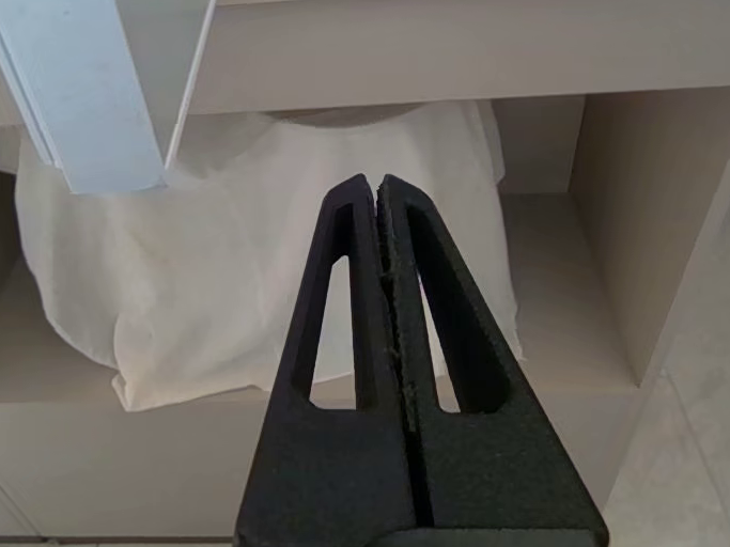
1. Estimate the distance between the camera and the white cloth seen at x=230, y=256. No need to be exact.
about 0.74 m
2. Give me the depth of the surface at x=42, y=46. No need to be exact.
about 0.21 m
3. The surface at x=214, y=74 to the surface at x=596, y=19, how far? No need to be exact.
about 0.27 m
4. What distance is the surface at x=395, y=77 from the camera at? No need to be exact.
about 0.50 m
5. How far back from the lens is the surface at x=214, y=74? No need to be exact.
about 0.49 m
